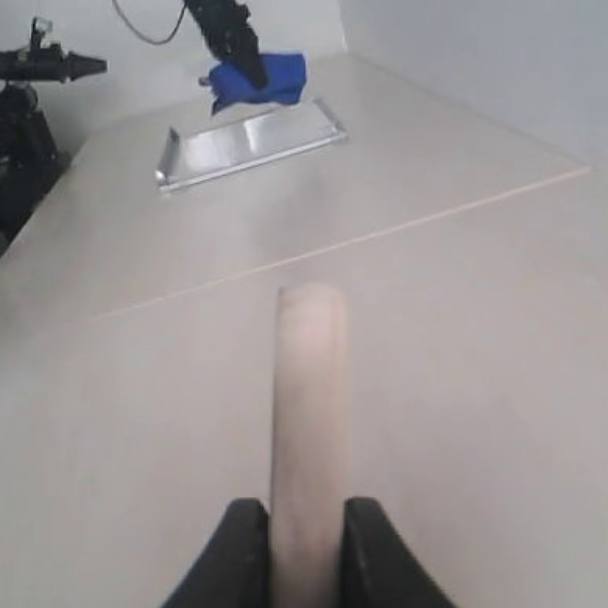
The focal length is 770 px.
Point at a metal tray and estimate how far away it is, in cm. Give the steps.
Pixel: (282, 131)
Opposite edges: (159, 164), (331, 112)
Size in the image = √((331 - 159)² + (164 - 112)²) = 180 px
Physical size ≈ 31.6 cm
Distance from the camera = focal length · physical size / size in the image = 770 · 31.6 / 180 = 135.2 cm
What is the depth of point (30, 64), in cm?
153.0
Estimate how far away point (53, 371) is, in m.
0.686
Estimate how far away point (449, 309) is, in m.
0.590
